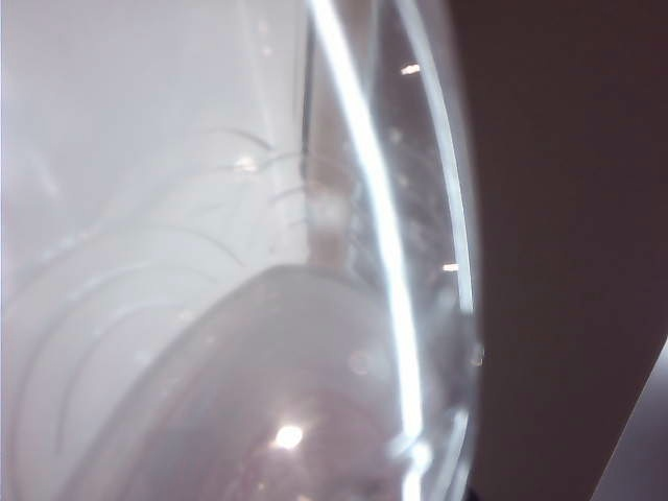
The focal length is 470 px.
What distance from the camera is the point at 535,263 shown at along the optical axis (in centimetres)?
48.5

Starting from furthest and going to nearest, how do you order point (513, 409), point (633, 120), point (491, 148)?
point (513, 409) > point (491, 148) > point (633, 120)

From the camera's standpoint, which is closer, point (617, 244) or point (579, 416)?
point (617, 244)

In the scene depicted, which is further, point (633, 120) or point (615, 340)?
point (615, 340)

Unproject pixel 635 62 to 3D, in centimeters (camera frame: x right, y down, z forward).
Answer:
(24.1, -15.3, 38.8)

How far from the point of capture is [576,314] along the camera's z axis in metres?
0.484

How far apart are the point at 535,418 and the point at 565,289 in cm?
16.5

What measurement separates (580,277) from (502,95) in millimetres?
192

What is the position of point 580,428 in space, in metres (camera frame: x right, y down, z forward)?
(0.264, 0.197, 0.524)

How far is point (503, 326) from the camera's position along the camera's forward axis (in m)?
0.523

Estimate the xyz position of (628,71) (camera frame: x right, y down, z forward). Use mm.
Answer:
(238, -147, 393)

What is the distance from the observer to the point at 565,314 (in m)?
0.489

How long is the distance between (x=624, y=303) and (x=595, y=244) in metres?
0.065

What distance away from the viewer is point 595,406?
507mm

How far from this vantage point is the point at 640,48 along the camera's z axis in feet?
1.257

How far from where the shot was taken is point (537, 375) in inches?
20.67

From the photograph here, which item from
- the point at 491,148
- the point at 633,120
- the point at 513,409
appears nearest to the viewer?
the point at 633,120

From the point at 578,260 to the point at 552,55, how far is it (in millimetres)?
192

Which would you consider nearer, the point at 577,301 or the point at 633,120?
the point at 633,120

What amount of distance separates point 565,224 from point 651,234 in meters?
0.071

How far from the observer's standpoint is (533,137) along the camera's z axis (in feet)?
1.459

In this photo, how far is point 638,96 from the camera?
0.396 metres

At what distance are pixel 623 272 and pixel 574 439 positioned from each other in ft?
0.681
